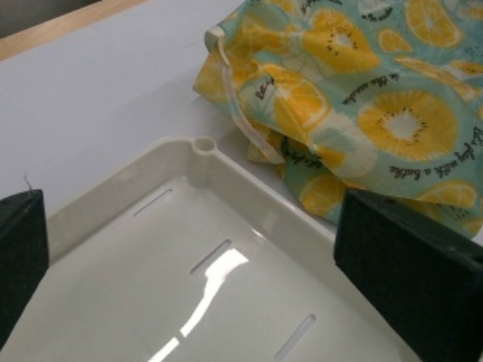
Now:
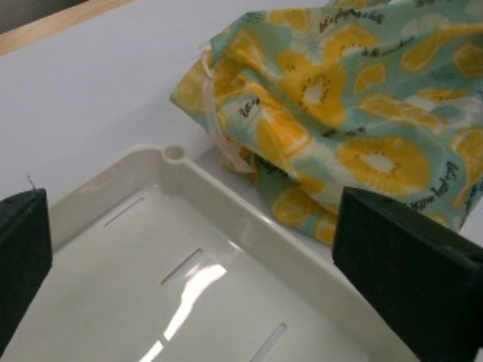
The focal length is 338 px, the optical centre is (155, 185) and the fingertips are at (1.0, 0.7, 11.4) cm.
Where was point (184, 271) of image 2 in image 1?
[209, 262]
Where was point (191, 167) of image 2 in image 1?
[221, 158]
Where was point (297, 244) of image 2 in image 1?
[328, 233]
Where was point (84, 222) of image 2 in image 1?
[115, 211]
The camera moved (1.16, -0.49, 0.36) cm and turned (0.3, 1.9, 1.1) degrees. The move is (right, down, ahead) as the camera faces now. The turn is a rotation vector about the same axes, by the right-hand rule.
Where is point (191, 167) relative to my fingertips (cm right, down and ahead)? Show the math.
In image 1: (221, 158)
Lens distortion: small
Corrected for the turn = (221, 158) rotated by (-0.3, -1.9, -1.1) degrees = (209, 159)
Disparity in x = 209 - 191 = 18 px
Pixels from centre = 209 - 155 = 54 px
Depth = (focal length × move right - pixels from centre × move ahead) / disparity = (338 × 1.16 - 54 × 0.36) / 18 = (392.08 - 19.44) / 18 = 372.64 / 18 = 20.7 cm
Right of the camera = (x - centre x) × depth / focal length = (191 - 155) × 20.7 / 338 = 2.2 cm
Down from the camera = (y - centre y) × depth / focal length = (167 - 185) × 20.7 / 338 = -1.1 cm
Offset = (right, down, depth) - fingertips = (2.2, -1.1, 20.7) - (1.0, 0.7, 11.4) = (1.2, -1.8, 9.3) cm
Between the fingers? no
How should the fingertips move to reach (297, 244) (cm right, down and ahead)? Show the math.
In image 1: (328, 233)
Lens distortion: small
Corrected for the turn = (328, 233) rotated by (-0.3, -1.9, -1.1) degrees = (315, 231)
Disparity in x = 315 - 297 = 18 px
Pixels from centre = 315 - 155 = 160 px
Depth = (focal length × move right - pixels from centre × move ahead) / disparity = (338 × 1.16 - 160 × 0.36) / 18 = (392.08 - 57.6) / 18 = 334.48 / 18 = 18.6 cm
Right of the camera = (x - centre x) × depth / focal length = (297 - 155) × 18.6 / 338 = 7.8 cm
Down from the camera = (y - centre y) × depth / focal length = (244 - 185) × 18.6 / 338 = 3.2 cm
Offset = (right, down, depth) - fingertips = (7.8, 3.2, 18.6) - (1.0, 0.7, 11.4) = (6.8, 2.5, 7.2) cm
Between the fingers? no
